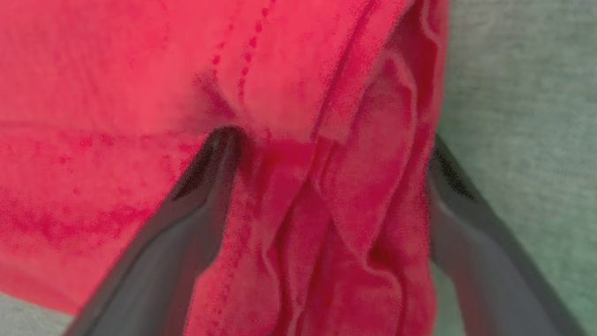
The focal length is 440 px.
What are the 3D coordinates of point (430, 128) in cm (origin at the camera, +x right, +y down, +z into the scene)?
(2.5, -0.8, 8.2)

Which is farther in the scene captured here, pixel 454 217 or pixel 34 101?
pixel 34 101

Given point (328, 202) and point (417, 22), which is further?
point (328, 202)

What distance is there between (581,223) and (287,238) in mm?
61

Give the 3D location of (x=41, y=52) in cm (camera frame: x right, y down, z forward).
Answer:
(-5.9, -2.6, 9.9)

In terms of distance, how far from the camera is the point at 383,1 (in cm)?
6.7

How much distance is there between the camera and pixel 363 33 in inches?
2.69

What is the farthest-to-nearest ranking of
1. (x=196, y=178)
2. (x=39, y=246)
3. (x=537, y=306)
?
1. (x=39, y=246)
2. (x=196, y=178)
3. (x=537, y=306)

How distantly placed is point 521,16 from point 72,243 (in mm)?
128

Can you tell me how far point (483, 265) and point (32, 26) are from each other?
0.10 meters

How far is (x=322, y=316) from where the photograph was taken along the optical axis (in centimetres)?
10.7

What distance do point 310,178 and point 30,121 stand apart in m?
0.07

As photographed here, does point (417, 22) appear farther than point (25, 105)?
No

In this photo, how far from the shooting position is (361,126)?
8.5cm

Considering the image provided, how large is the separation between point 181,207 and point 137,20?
0.04 meters

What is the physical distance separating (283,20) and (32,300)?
136 millimetres

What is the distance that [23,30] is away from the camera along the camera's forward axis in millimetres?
98

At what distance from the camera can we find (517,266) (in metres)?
0.07

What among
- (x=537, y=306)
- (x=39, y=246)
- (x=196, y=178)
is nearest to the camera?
(x=537, y=306)

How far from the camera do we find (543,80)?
74 mm

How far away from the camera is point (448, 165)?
0.08m

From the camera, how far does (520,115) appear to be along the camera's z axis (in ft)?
0.26

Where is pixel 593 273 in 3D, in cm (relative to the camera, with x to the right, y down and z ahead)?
(5.7, 2.1, 8.4)
